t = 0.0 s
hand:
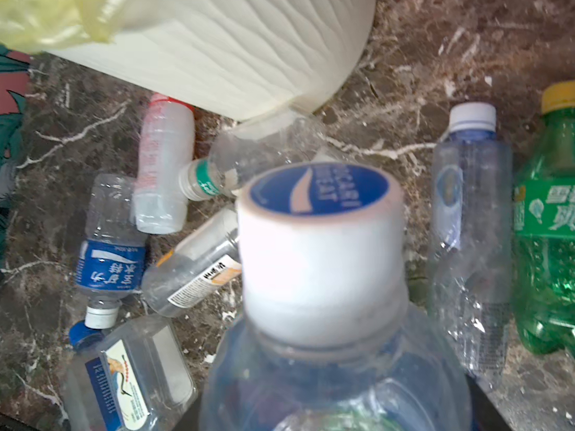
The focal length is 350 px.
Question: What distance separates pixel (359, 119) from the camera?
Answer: ~0.323 m.

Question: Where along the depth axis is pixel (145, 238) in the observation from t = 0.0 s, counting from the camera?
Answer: ~0.458 m.

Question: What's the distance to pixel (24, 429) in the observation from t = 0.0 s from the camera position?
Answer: ~0.556 m.

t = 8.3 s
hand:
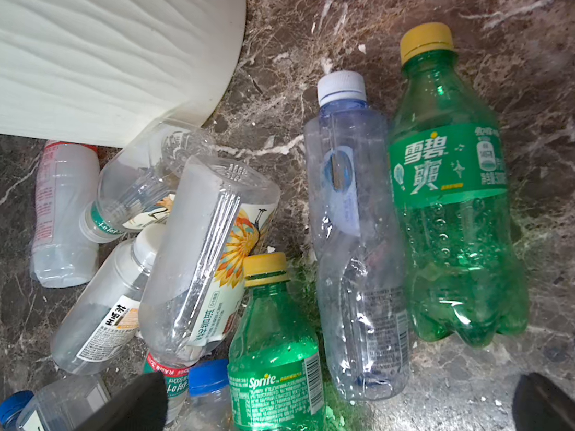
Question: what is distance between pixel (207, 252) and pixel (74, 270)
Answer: ~0.195 m.

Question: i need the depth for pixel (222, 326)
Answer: ~0.287 m.

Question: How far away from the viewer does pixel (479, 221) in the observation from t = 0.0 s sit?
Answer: ~0.219 m.

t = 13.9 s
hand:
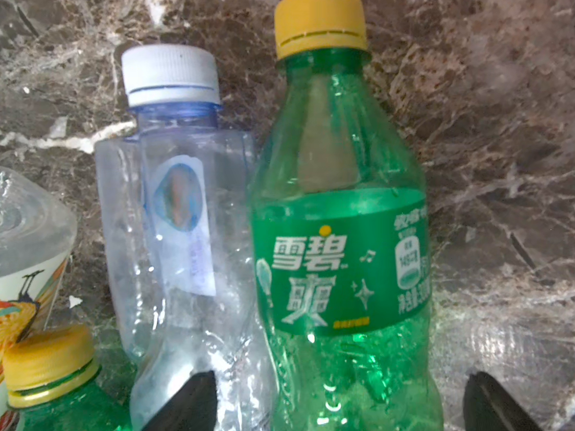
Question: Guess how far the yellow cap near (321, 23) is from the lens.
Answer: ~0.102 m.

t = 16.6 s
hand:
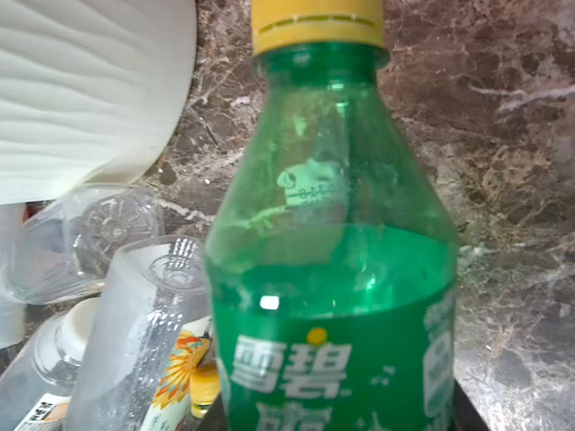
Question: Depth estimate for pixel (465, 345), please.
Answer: ~0.175 m.

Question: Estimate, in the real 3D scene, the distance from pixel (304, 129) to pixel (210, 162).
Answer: ~0.195 m.

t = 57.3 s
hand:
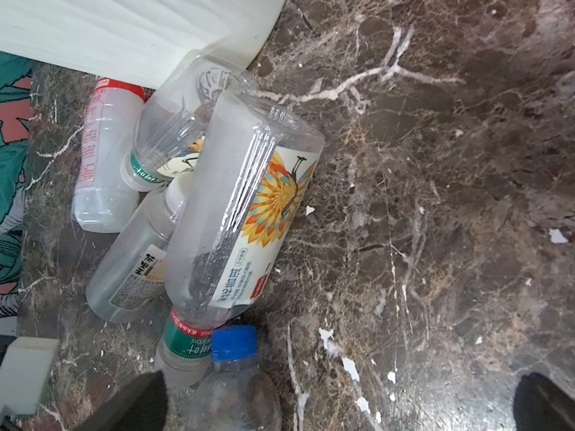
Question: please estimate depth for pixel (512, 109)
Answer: ~0.163 m.

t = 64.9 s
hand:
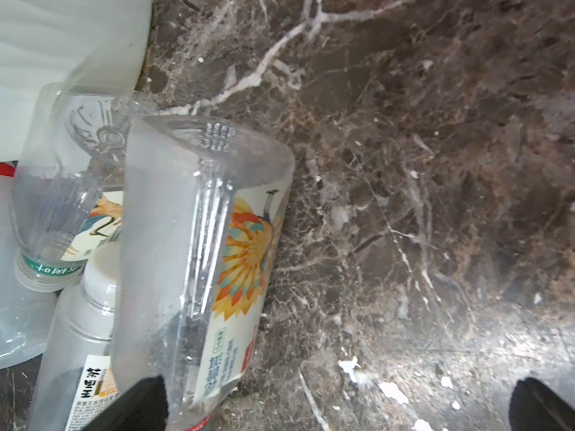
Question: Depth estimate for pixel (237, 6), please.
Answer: ~0.192 m.

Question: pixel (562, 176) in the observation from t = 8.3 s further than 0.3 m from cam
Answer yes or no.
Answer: No.

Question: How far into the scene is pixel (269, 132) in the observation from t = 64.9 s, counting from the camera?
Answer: ~0.195 m.

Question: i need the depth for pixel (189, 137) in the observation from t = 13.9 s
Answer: ~0.123 m.

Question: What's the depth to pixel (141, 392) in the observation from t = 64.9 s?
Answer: ~0.092 m.

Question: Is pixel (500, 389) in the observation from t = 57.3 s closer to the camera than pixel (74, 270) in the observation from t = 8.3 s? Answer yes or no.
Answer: Yes.

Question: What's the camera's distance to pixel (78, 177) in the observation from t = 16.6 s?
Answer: ~0.242 m.

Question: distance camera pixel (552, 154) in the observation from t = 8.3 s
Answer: ~0.183 m.

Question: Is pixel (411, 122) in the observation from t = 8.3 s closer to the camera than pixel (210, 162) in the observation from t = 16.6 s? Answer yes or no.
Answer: Yes.

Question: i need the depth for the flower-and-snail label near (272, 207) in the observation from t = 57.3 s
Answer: ~0.217 m.

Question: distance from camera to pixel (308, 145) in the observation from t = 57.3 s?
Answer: ~0.213 m.

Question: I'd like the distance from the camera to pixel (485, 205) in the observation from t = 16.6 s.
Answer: ~0.165 m.

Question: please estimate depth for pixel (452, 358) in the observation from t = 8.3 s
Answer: ~0.215 m.

